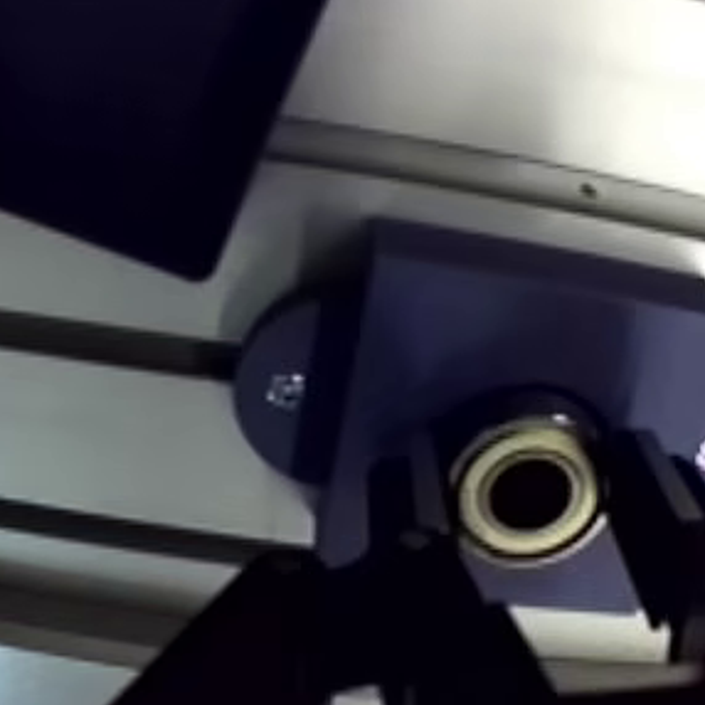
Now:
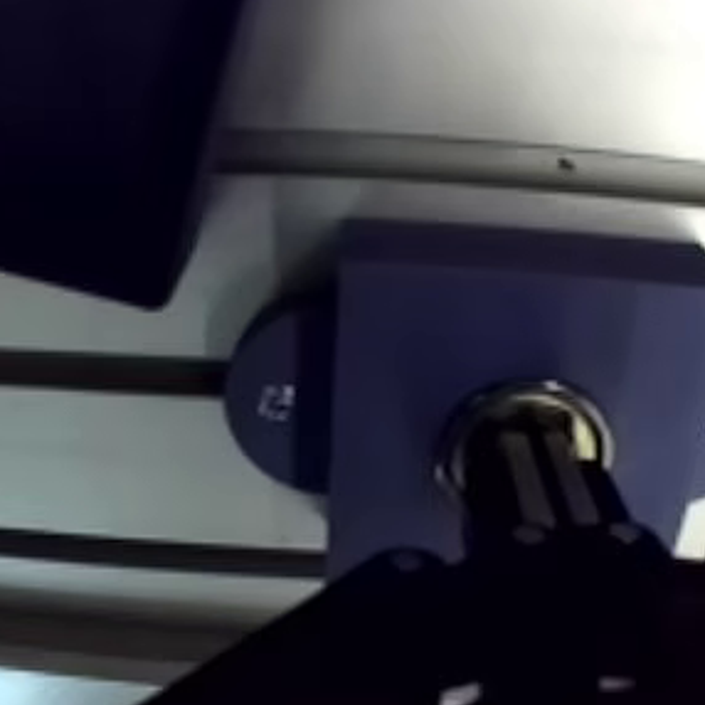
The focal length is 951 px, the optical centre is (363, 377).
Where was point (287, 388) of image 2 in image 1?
[296, 377]
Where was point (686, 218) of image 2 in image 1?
[694, 252]
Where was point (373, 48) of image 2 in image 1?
[423, 55]
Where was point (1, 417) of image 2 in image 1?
[1, 382]
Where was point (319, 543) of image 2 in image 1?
[306, 538]
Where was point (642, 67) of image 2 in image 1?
[671, 104]
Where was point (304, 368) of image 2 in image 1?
[319, 358]
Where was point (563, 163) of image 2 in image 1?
[585, 188]
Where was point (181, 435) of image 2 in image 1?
[181, 415]
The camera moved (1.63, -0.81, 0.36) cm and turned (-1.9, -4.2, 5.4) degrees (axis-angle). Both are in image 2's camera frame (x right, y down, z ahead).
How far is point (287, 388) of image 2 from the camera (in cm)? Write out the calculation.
In image 1: (296, 377)
Lens distortion: small
Corrected for the turn = (296, 377) rotated by (1.9, 4.2, -5.4) degrees = (365, 349)
Shift in x = 365 - 287 = 78 px
Pixels from centre = 365 - 363 = 2 px
Depth = (focal length × move right - pixels from centre × move ahead) / shift = (951 × 1.63 - 2 × 0.36) / 78 = (1550.13 - 0.72) / 78 = 1549.41 / 78 = 19.9 cm
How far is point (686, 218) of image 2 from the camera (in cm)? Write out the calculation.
In image 1: (694, 252)
Lens distortion: too large to triangulate
Depth by eye ≈ 18.4 cm
